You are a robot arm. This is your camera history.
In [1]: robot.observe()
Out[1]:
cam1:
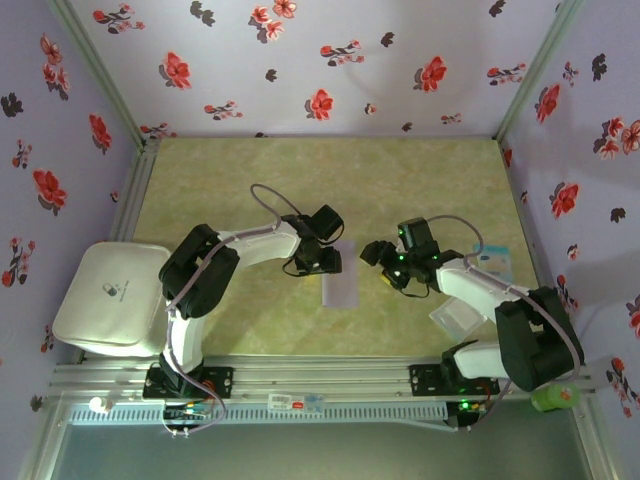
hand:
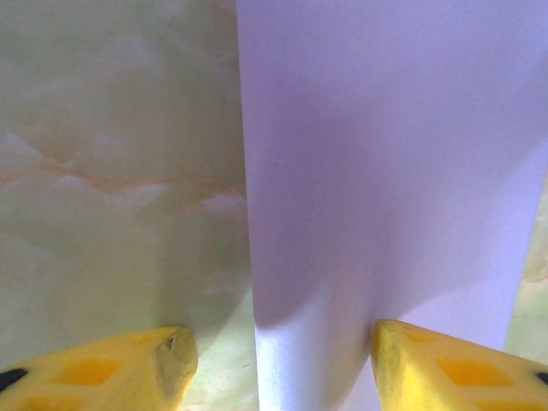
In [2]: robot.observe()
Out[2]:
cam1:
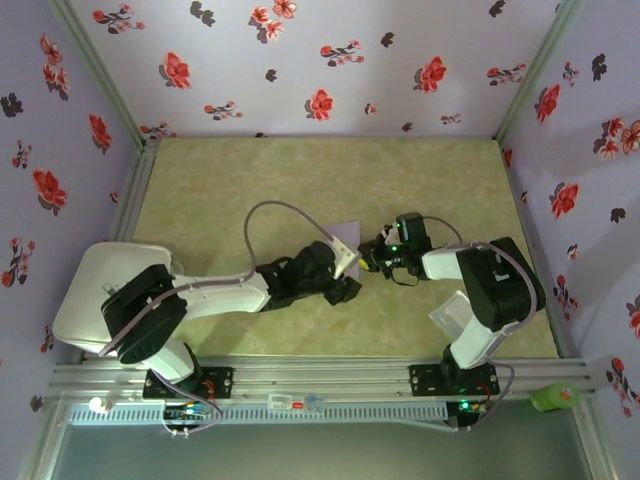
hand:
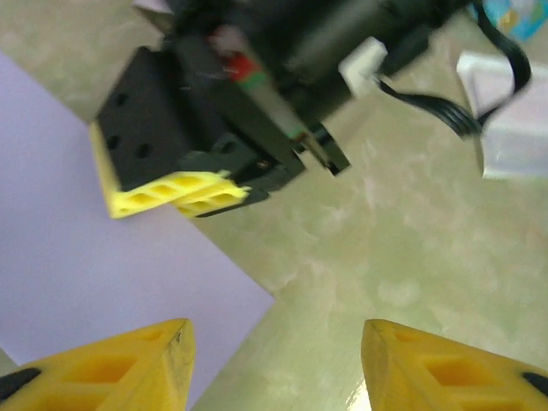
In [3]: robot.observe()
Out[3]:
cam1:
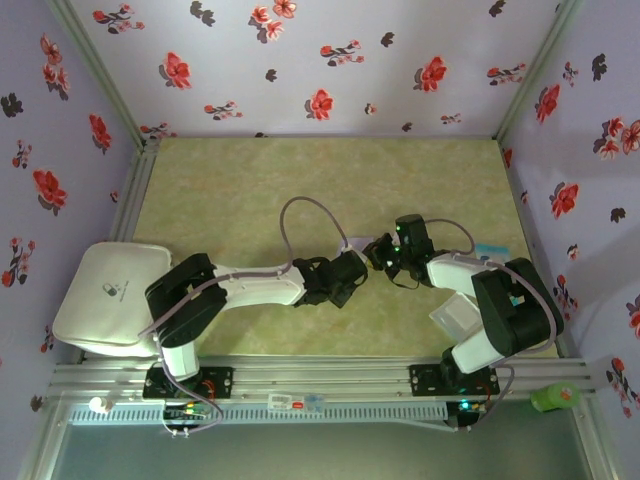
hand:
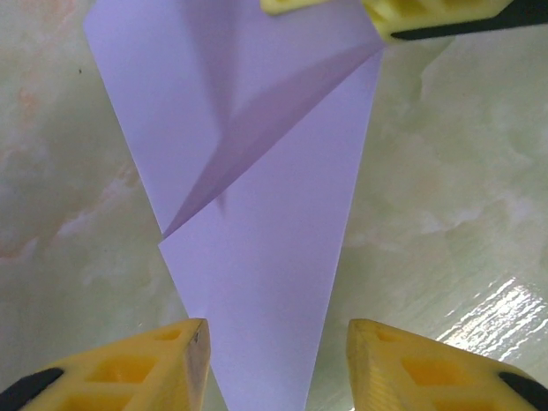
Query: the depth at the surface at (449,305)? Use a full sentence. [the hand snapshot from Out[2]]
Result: The distance from the camera to the surface at (449,305) is 20.3 centimetres.
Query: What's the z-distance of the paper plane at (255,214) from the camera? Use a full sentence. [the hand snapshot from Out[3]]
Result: The image puts the paper plane at (255,214) at a depth of 12.9 centimetres.
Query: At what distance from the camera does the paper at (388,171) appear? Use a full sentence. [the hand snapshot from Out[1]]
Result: From where the picture was taken, the paper at (388,171) is about 8.5 centimetres away.
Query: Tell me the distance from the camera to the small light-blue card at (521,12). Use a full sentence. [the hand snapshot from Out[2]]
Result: The small light-blue card at (521,12) lies at roughly 30.9 centimetres from the camera.
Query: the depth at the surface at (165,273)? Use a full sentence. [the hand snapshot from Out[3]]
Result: Along the camera's viewing axis, the surface at (165,273) is 13.3 centimetres out.
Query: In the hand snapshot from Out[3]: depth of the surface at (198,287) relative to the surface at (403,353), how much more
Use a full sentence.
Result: From the viewpoint, the surface at (198,287) is farther than the surface at (403,353) by approximately 6.0 centimetres.
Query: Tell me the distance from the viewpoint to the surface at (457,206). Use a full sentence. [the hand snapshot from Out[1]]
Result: The estimated depth of the surface at (457,206) from the camera is 9.5 centimetres.
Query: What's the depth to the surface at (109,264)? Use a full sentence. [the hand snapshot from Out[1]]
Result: The surface at (109,264) has a depth from the camera of 7.8 centimetres.
